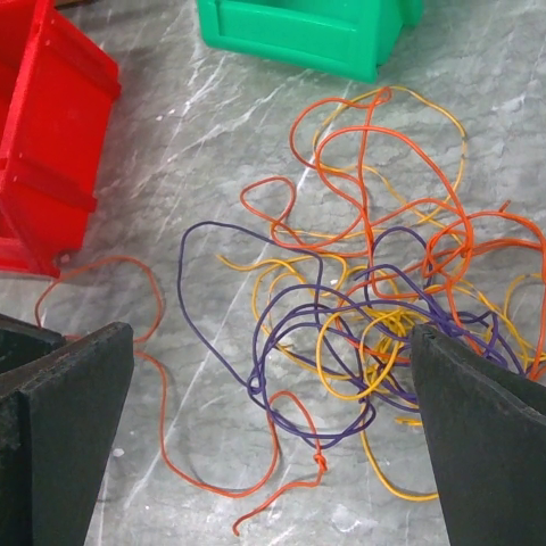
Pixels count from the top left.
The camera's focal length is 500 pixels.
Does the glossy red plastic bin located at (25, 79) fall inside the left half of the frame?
yes
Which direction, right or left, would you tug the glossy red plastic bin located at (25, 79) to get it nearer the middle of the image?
right
